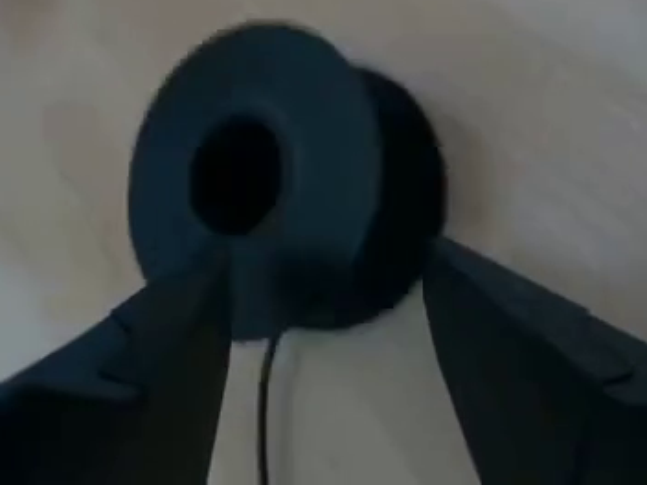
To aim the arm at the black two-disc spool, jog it 0 centimetres to the right and 1 centimetre up.
